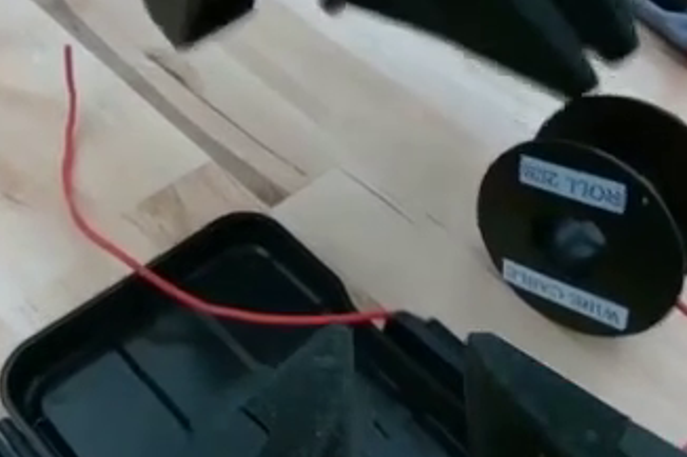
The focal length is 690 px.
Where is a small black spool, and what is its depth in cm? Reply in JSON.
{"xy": [605, 194], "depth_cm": 18.7}
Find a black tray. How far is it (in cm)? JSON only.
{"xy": [131, 373], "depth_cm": 19.4}
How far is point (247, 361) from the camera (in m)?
0.200
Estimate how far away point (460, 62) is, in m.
0.309
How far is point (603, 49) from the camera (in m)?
0.205
